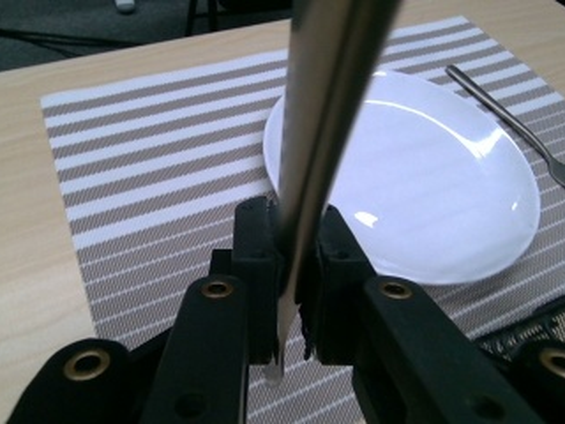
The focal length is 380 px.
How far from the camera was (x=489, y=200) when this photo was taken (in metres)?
0.291

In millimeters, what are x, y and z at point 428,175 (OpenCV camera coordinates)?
(109, -27, 298)

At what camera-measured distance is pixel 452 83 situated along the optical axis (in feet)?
1.236

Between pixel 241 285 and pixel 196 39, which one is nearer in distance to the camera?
pixel 241 285

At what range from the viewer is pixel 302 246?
0.083 m

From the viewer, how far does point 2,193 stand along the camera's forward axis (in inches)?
9.50

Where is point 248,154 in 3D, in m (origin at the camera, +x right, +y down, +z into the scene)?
(-0.027, -0.044, 0.290)

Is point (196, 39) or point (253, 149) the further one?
point (196, 39)

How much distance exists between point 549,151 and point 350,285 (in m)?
0.343

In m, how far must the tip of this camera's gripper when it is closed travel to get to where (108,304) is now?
0.150

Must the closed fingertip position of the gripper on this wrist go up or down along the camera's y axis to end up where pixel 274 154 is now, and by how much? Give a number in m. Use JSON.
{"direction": "up", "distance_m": 0.047}

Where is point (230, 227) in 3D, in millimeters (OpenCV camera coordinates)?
(-35, 10, 254)

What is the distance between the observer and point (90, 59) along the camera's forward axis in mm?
327

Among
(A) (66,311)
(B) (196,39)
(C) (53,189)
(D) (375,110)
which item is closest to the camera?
(A) (66,311)

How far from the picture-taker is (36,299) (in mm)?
208

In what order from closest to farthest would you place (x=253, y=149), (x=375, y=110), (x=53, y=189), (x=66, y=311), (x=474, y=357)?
(x=474, y=357)
(x=66, y=311)
(x=53, y=189)
(x=253, y=149)
(x=375, y=110)

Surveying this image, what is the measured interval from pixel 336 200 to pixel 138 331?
0.153m

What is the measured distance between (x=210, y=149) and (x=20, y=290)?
157 millimetres

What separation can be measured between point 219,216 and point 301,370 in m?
0.109

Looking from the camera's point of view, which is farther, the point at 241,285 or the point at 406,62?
the point at 406,62

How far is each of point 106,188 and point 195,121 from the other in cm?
9.0

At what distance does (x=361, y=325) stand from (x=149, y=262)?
0.181 metres

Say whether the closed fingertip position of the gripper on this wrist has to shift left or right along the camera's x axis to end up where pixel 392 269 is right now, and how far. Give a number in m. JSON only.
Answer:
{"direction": "right", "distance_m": 0.065}

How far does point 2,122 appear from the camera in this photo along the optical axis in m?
0.274

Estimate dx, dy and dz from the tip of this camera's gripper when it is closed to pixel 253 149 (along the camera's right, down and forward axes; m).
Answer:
(-0.024, -0.055, 0.181)

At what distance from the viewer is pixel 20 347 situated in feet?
0.634

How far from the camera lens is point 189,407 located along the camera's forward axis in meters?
0.049
